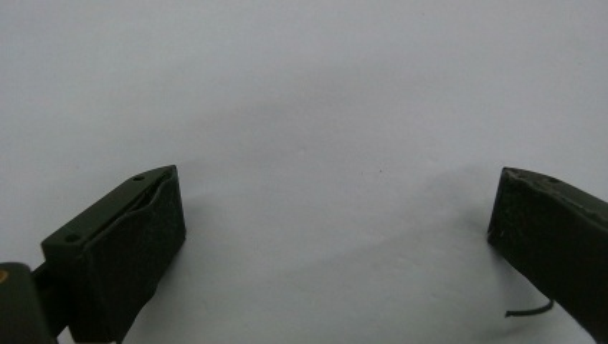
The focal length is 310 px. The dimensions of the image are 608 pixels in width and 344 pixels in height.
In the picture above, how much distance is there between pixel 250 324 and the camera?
0.09 metres

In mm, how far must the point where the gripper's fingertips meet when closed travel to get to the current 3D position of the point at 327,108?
26

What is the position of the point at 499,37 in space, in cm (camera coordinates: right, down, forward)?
(8.1, -5.6, 12.8)

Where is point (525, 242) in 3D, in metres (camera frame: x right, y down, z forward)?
(0.050, 0.016, 0.070)

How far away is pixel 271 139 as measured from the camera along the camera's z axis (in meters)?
0.11

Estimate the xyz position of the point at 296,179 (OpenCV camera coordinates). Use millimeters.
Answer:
(-3, 3, 104)

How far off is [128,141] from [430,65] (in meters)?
0.12

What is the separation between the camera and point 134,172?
0.347 ft

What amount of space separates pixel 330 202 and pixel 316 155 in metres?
0.02

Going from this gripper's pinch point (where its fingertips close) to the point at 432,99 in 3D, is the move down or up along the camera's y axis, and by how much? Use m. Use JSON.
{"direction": "up", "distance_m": 0.029}

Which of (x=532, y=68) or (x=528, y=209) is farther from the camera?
(x=532, y=68)

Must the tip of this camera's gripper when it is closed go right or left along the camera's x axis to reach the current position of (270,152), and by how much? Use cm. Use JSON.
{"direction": "left", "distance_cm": 2.2}

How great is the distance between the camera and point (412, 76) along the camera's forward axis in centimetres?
12.0

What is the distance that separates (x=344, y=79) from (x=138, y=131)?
0.08 meters

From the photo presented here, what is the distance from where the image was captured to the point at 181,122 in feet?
0.37

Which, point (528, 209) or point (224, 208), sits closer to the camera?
point (528, 209)

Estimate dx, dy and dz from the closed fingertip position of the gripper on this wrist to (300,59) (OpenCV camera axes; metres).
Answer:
(-0.011, -0.047, 0.013)

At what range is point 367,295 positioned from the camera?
0.295 ft

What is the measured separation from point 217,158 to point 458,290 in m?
0.09

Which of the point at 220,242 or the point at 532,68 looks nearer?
the point at 220,242

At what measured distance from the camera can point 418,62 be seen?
123mm

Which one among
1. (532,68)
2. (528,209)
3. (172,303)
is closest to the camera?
(528,209)

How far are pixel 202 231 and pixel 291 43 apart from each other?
0.269 feet

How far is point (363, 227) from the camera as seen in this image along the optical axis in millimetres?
98

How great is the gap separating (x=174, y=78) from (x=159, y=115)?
0.02 meters

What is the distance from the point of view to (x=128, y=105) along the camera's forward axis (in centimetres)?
11.7

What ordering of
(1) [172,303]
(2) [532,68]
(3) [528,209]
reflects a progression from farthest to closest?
1. (2) [532,68]
2. (1) [172,303]
3. (3) [528,209]
